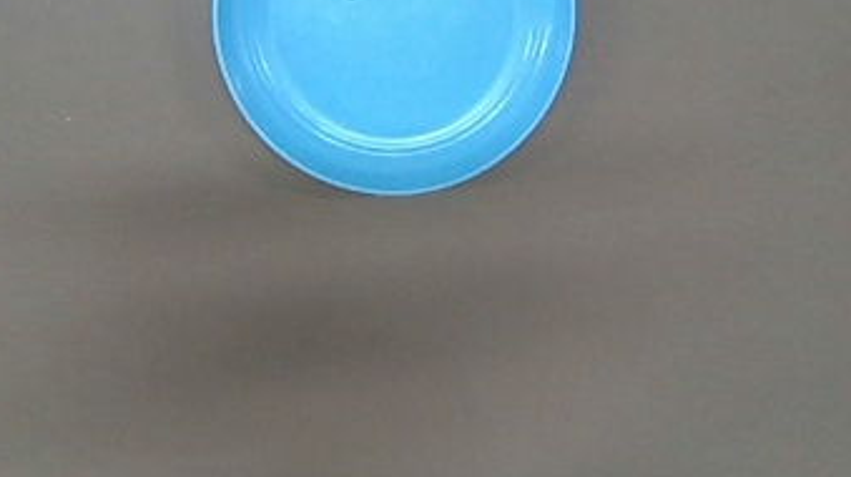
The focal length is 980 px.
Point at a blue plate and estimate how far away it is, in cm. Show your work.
Pixel: (390, 21)
Edge pixels: (214, 13), (573, 13)
Span in pixels = 573 - 214 = 359 px
Real span ≈ 19.6 cm
Distance = focal length × real span / span in pixels = 980 × 19.6 / 359 = 53.5 cm
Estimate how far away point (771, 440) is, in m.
0.618
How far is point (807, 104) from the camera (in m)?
0.574
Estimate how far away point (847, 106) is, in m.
0.575
